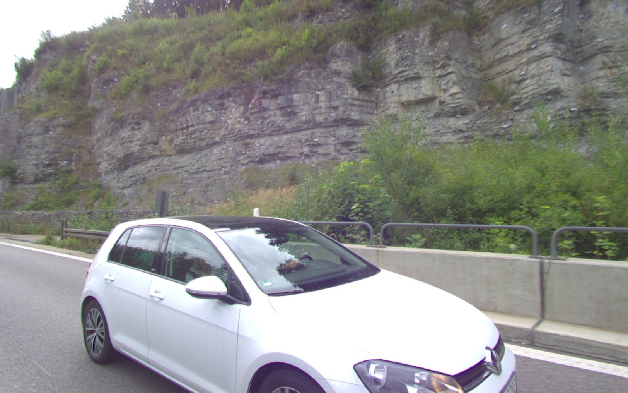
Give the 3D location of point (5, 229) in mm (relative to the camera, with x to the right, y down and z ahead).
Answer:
(-23214, 2379, 27481)

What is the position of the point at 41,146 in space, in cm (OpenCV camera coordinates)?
(-2806, -494, 3800)

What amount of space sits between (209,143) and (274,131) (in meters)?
5.79

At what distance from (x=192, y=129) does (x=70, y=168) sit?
15.3 meters

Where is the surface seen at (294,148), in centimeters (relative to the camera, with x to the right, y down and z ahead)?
(-150, -341, 2844)

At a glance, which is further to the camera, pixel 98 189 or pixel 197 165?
pixel 98 189

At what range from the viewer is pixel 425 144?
1230 cm

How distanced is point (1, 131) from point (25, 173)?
6.07 meters

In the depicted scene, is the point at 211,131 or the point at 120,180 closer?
the point at 211,131

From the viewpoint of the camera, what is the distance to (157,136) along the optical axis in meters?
32.9

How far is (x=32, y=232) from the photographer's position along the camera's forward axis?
25385mm

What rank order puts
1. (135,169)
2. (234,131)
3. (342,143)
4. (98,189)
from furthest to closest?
(98,189), (135,169), (234,131), (342,143)

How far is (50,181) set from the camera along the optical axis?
37262 mm

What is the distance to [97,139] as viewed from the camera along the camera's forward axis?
125 feet

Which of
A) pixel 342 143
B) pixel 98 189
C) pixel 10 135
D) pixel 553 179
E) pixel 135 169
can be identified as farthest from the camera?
pixel 10 135

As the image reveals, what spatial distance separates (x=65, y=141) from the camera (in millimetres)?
38584

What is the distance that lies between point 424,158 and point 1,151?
146ft

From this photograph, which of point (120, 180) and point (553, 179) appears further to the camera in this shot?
point (120, 180)

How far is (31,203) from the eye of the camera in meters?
35.3

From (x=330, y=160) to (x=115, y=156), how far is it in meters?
21.3

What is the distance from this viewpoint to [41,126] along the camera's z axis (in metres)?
38.3

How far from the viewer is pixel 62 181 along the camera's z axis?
35988mm

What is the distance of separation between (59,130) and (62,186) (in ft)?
21.6
